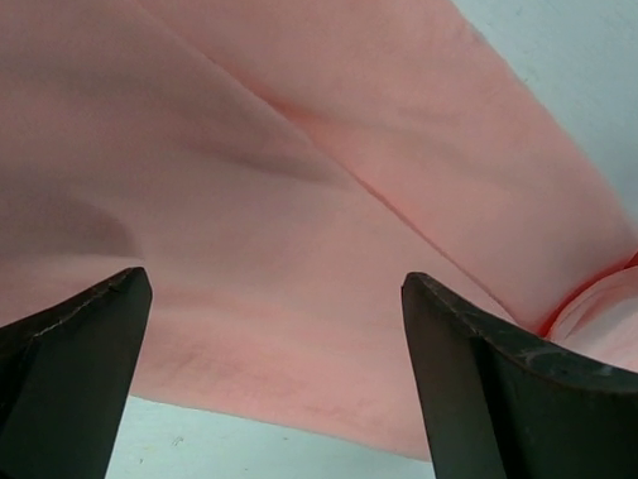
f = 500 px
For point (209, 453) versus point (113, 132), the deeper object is point (209, 453).
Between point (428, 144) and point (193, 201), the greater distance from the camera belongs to point (428, 144).
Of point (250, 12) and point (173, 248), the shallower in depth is point (250, 12).
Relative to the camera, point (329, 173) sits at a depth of 19 centimeters.
